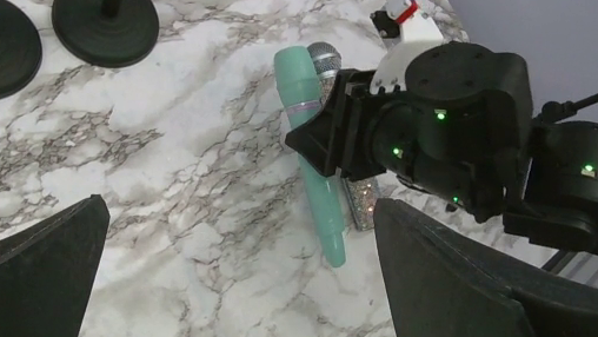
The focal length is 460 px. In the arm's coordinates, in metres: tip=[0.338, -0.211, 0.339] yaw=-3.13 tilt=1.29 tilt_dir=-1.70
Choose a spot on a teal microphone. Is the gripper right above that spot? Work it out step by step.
Teal microphone: pixel (298, 83)
Where the gripper would land: (109, 293)
Error right in the picture ≈ 0.163 m
Error up in the picture ≈ 0.217 m
Picture right, in the arm's axes = (cos(yaw), sin(yaw)) = (cos(-3.13), sin(-3.13)) = (-1.000, -0.012)
Picture up, in the arm's axes = (-sin(yaw), cos(yaw)) = (0.012, -1.000)
Move = error right × picture right + error up × picture up = 0.163 × (-1.000, -0.012) + 0.217 × (0.012, -1.000) = (-0.160, -0.219) m
Goal = tip + move = (0.338, -0.211) + (-0.160, -0.219) = (0.178, -0.430) m
Distance to move = √((-0.160)² + (-0.219)²) = 0.271 m
Lined up (within 0.02 m)? 0.271 ≥ 0.02, so no
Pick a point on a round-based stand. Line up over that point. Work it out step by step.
Round-based stand: pixel (107, 41)
Where the gripper would land: (109, 293)
Error right in the picture ≈ -0.033 m
Error up in the picture ≈ 0.246 m
Picture right, in the arm's axes = (cos(yaw), sin(yaw)) = (cos(-3.13), sin(-3.13)) = (-1.000, -0.012)
Picture up, in the arm's axes = (-sin(yaw), cos(yaw)) = (0.012, -1.000)
Move = error right × picture right + error up × picture up = -0.033 × (-1.000, -0.012) + 0.246 × (0.012, -1.000) = (0.036, -0.246) m
Goal = tip + move = (0.338, -0.211) + (0.036, -0.246) = (0.374, -0.457) m
Distance to move = √(0.036² + (-0.246)²) = 0.249 m
Lined up before the move (within 0.02 m)? 0.249 ≥ 0.02, so no
